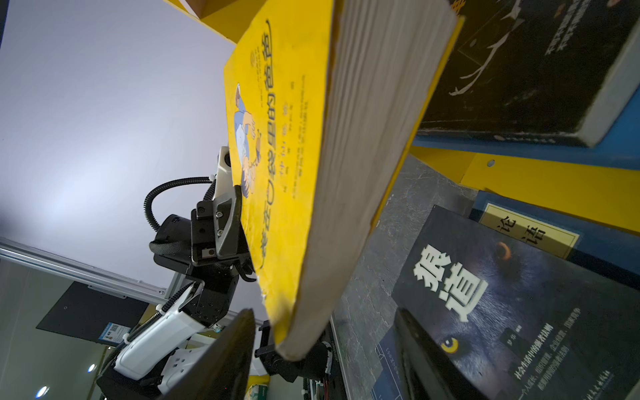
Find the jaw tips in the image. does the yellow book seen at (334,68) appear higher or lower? Higher
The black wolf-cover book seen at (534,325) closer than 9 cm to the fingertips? No
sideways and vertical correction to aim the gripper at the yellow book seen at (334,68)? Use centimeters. 0.3 cm right; 8.9 cm up
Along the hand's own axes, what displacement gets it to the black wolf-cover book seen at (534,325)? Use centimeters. 18.2 cm right; 9.2 cm down; 6.4 cm forward
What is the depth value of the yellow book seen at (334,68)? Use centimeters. 5.6 cm
